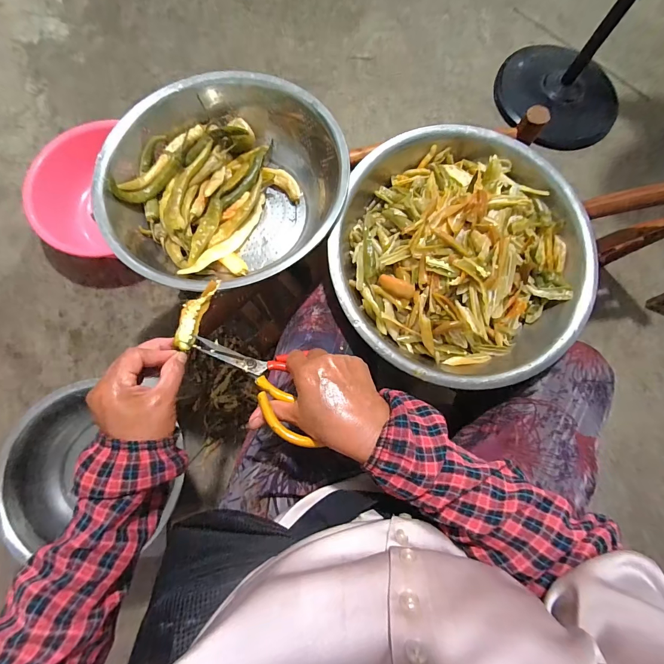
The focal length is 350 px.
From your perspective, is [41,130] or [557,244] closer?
[557,244]

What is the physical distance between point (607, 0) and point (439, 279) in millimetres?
1496

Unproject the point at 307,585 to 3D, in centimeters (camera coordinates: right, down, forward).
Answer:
(-1.6, 16.5, 22.5)

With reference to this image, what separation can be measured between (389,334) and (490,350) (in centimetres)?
14.5

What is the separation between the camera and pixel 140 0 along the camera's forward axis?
1225 millimetres

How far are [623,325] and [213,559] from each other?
3.726 ft

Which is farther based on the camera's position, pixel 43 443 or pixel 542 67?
pixel 542 67

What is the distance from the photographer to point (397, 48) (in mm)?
1189

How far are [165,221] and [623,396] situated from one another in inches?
44.84

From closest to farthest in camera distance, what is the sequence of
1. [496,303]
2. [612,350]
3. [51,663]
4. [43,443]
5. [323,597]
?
1. [323,597]
2. [51,663]
3. [496,303]
4. [43,443]
5. [612,350]

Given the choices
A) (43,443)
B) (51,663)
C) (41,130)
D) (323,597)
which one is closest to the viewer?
(323,597)

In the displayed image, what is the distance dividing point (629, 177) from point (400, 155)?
119.2 cm

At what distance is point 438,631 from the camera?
0.196m

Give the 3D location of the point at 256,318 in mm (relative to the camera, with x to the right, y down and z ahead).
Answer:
(-189, -34, 871)

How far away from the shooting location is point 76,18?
3.848 ft

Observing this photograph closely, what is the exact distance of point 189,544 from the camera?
361 millimetres

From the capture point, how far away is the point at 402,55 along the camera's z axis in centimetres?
117.7

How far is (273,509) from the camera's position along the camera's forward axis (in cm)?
38.1

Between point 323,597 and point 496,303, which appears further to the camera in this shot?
point 496,303

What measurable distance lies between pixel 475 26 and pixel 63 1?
1445 mm

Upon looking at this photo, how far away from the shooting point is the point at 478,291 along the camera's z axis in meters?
0.453

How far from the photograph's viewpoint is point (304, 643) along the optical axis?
19.4 cm

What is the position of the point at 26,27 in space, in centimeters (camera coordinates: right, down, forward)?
(-101.2, -100.6, 114.2)
